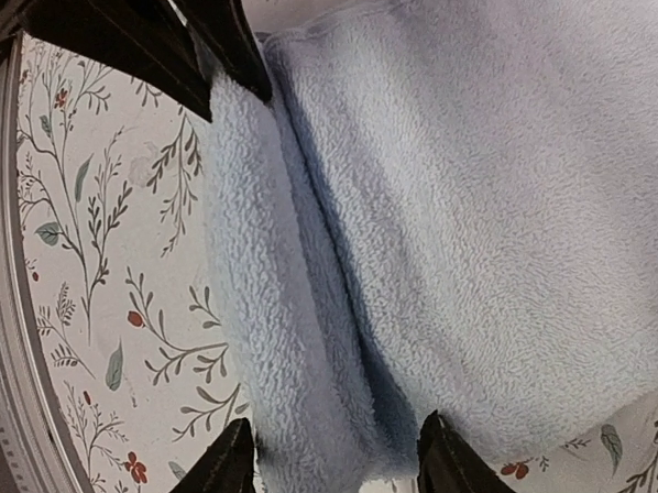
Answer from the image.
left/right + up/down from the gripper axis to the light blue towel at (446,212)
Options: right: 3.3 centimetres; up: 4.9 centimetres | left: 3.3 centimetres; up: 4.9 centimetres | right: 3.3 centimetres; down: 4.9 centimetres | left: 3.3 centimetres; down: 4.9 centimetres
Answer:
right: 3.3 centimetres; up: 4.9 centimetres
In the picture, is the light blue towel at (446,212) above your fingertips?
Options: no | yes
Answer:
yes
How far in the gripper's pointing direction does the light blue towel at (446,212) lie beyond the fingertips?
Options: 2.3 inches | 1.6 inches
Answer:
1.6 inches
